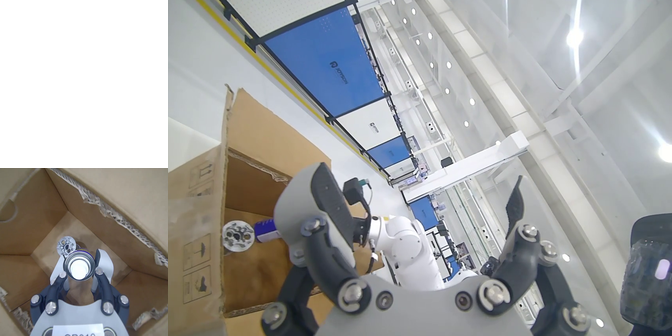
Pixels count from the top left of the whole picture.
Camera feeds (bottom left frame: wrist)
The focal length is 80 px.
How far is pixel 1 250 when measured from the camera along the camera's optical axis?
0.184m

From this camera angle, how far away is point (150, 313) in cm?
9.8

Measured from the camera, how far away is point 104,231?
0.173m

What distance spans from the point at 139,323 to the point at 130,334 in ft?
0.074

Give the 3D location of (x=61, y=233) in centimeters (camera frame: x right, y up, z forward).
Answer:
(-8.1, 6.5, 27.2)

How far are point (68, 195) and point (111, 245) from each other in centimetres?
15.9

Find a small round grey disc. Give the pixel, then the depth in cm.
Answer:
[66,246], 21.2 cm

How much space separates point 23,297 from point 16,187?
8.76 inches

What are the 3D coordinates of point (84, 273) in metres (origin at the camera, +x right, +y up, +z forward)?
(0.000, -0.026, 0.093)

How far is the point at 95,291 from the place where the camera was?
0.301ft

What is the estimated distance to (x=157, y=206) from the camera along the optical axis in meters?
0.086

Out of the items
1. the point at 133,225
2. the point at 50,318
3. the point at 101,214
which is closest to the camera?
the point at 50,318

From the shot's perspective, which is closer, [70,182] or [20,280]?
[70,182]

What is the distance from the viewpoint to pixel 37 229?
0.750ft

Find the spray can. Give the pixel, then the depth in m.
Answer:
(79,266), 0.095 m

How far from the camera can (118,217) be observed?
9.9cm

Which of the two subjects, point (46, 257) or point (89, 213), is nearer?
point (89, 213)

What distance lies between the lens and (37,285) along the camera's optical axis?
0.214 metres

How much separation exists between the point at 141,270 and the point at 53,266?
10.36 inches
